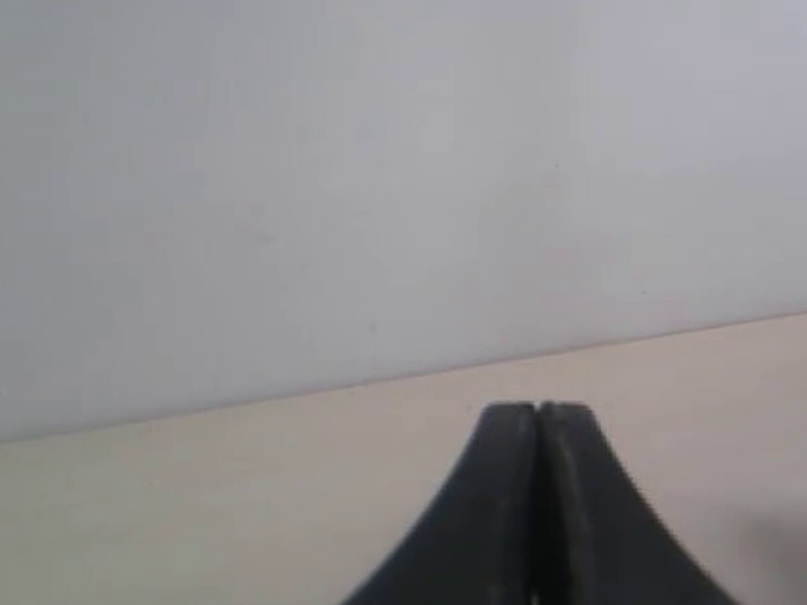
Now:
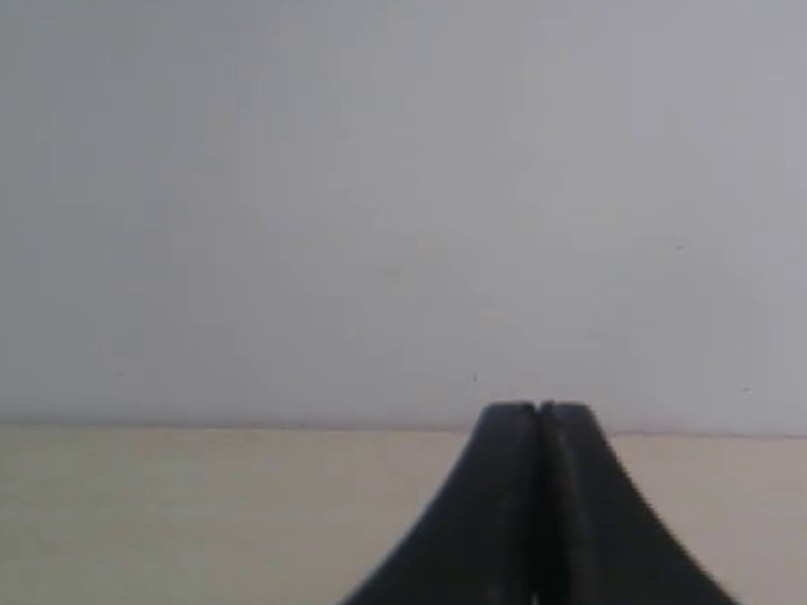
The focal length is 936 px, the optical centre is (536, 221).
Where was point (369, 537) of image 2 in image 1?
[286, 503]
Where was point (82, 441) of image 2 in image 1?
out of view
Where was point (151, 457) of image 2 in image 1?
[45, 469]
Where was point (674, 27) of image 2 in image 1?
out of view
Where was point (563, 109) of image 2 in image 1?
[413, 42]
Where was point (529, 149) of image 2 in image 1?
[385, 88]
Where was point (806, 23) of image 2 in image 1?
out of view
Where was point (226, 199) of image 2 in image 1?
[70, 191]
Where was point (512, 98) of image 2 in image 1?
[357, 38]
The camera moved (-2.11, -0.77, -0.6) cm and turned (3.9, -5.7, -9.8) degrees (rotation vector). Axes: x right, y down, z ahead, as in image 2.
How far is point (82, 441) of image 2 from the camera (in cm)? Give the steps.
Match in image 1: out of view, so can't triangulate
Depth ≈ 62.7 cm
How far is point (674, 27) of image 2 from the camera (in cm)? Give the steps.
Match in image 1: out of view, so can't triangulate
Depth ≈ 69.0 cm
